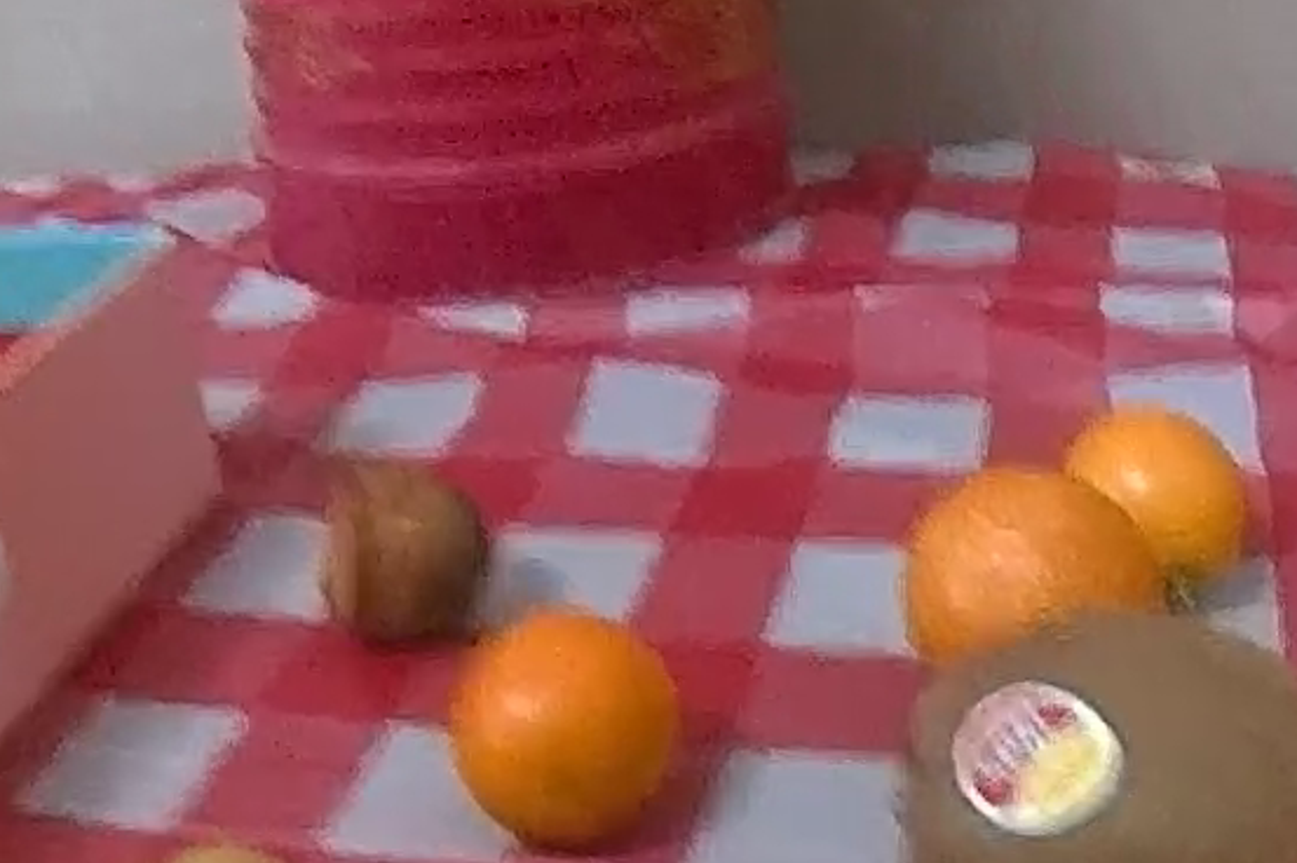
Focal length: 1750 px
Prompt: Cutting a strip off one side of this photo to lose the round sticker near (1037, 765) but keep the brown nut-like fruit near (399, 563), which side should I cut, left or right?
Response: Right.

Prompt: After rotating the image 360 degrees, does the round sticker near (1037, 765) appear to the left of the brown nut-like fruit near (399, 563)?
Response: No.

